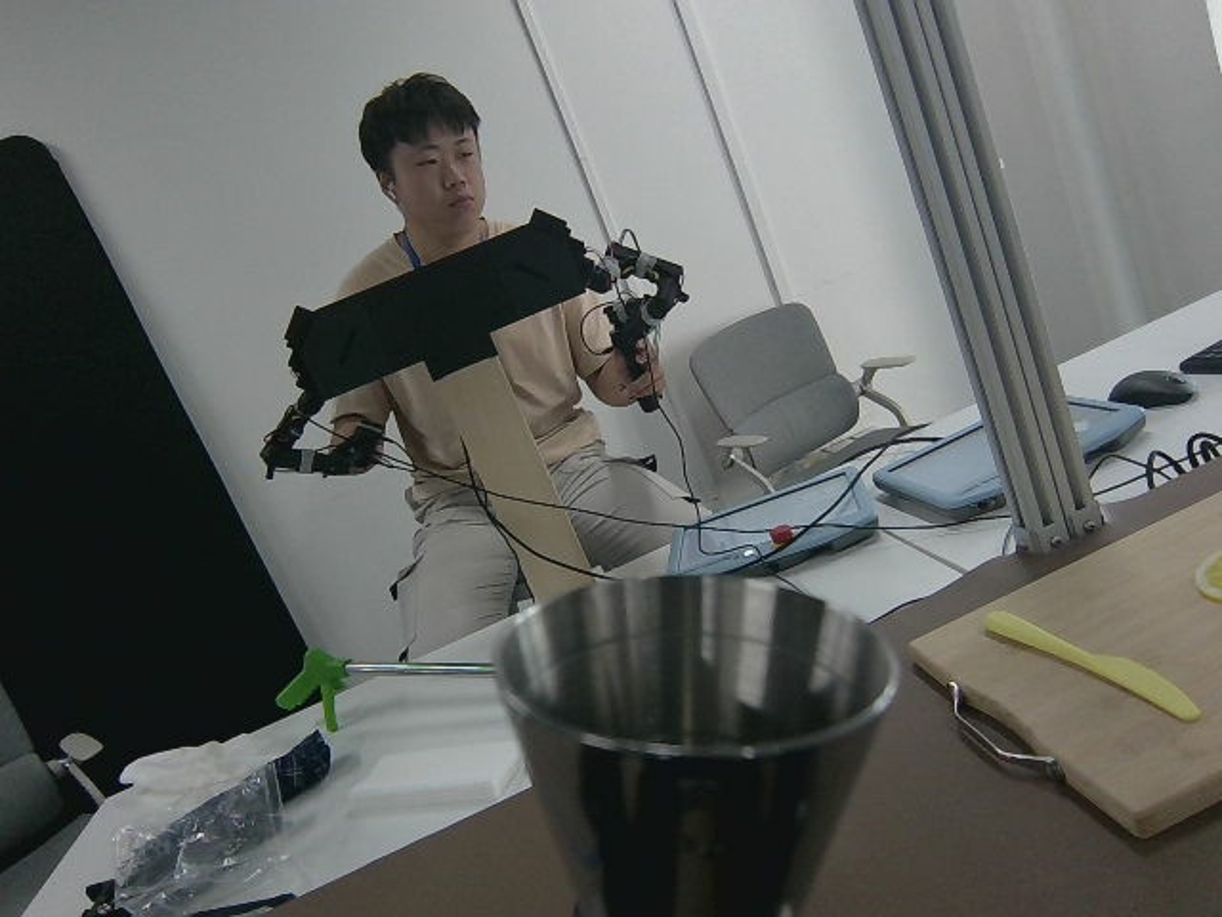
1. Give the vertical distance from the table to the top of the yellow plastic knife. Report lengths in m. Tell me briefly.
It reaches 0.021 meters.
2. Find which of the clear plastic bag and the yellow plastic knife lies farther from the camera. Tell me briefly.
The clear plastic bag lies farther out.
